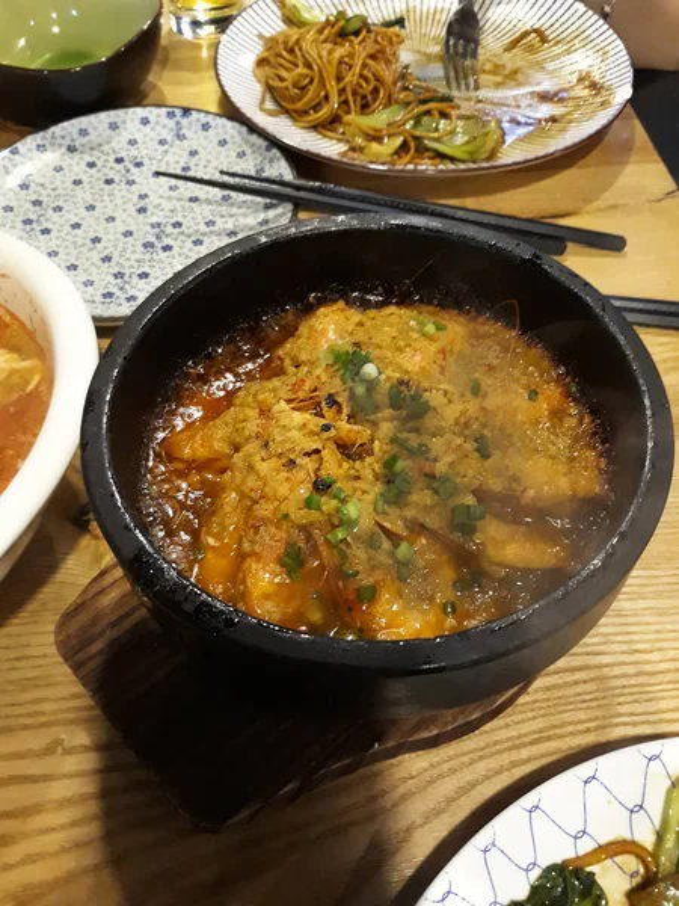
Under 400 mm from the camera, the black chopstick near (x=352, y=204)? no
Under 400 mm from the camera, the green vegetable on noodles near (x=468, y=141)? no
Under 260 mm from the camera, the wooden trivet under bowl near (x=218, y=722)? no
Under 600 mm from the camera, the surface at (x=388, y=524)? yes
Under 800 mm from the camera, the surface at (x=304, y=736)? yes
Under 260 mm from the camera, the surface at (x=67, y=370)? no
